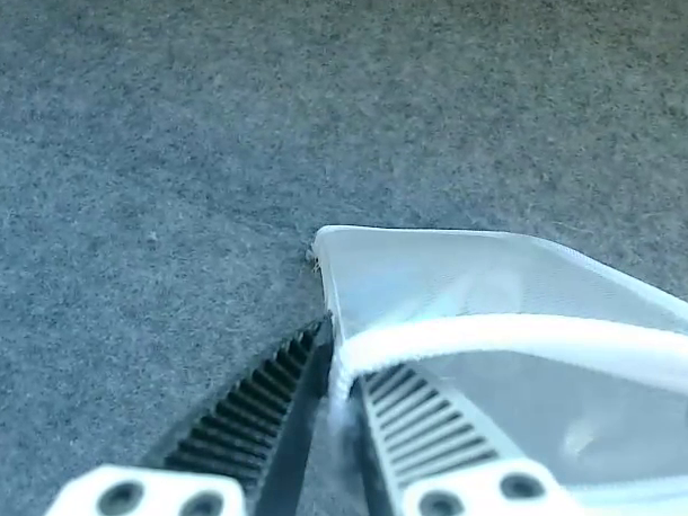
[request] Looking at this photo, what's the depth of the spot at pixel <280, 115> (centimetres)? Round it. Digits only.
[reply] 33
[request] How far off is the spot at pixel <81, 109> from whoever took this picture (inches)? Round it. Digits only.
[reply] 13
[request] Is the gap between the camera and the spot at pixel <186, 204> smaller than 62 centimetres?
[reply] Yes
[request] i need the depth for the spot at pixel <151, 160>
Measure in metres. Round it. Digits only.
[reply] 0.32
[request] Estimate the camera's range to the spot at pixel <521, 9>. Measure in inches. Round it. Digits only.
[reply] 14
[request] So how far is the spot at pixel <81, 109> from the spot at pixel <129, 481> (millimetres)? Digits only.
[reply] 315
